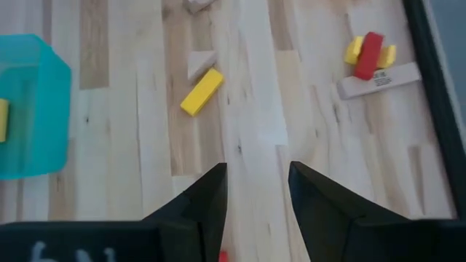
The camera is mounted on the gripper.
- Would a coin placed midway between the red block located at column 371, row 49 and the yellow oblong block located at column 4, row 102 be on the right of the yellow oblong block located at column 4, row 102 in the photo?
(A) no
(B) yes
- (B)
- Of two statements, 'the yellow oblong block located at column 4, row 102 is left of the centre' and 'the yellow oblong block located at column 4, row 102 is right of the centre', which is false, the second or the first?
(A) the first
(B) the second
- (B)
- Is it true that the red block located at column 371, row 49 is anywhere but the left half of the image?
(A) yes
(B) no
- (A)
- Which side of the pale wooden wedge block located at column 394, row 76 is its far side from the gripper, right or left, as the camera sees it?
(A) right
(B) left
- (A)
